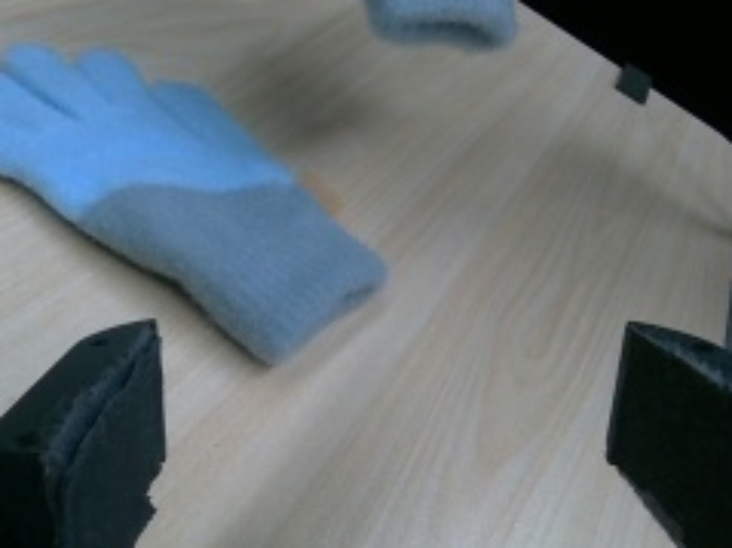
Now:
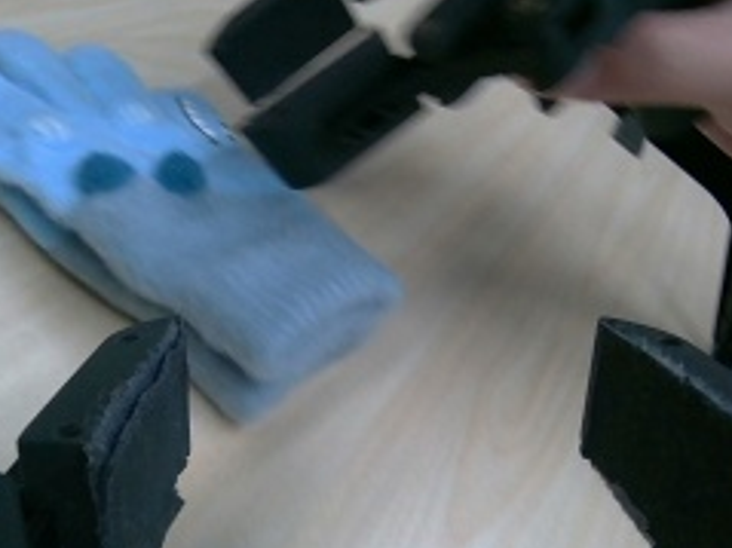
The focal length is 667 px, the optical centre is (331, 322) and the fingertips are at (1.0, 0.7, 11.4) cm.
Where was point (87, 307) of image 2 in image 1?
[117, 273]
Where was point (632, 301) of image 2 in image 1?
[652, 230]
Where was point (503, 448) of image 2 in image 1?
[527, 381]
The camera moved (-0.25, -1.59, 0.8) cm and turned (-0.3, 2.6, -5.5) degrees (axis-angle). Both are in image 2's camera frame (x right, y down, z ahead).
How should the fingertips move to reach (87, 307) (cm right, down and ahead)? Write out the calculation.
Match in image 1: (117, 273)
Lens distortion: small
Without the rotation = (117, 273) rotated by (0.3, -2.6, 5.5) degrees = (89, 247)
Shift in y = 247 − 307 = -60 px
Pixels from centre = 247 − 322 = -75 px
Depth = (focal length × move down − pixels from centre × move ahead) / shift = (667 × (-1.59) − (-75) × 0.8) / (-60) = (-1060.53 − (-60)) / (-60) = -1000.53 / (-60) = 16.7 cm
Right of the camera = (x − centre x) × depth / focal length = (87 − 331) × 16.7 / 667 = -6.1 cm
Down from the camera = (y − centre y) × depth / focal length = (307 − 322) × 16.7 / 667 = -0.4 cm
From the fingertips = (right, down, depth) − fingertips = (-6.1, -0.4, 16.7) − (1.0, 0.7, 11.4) = (-7.1, -1.1, 5.3) cm
If I closed now, would that point be between the fingertips? no
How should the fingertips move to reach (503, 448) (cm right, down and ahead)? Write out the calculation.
Match in image 1: (527, 381)
Lens distortion: small
Without the rotation = (527, 381) rotated by (0.3, -2.6, 5.5) degrees = (488, 394)
Shift in y = 394 − 448 = -54 px
Pixels from centre = 394 − 322 = 72 px
Depth = (focal length × move down − pixels from centre × move ahead) / shift = (667 × (-1.59) − 72 × 0.8) / (-54) = (-1060.53 − 57.6) / (-54) = -1118.13 / (-54) = 20.7 cm
Right of the camera = (x − centre x) × depth / focal length = (503 − 331) × 20.7 / 667 = 5.3 cm
Down from the camera = (y − centre y) × depth / focal length = (448 − 322) × 20.7 / 667 = 3.9 cm
From the fingertips = (right, down, depth) − fingertips = (5.3, 3.9, 20.7) − (1.0, 0.7, 11.4) = (4.3, 3.2, 9.3) cm
If I closed now, would that point be between the fingertips? no
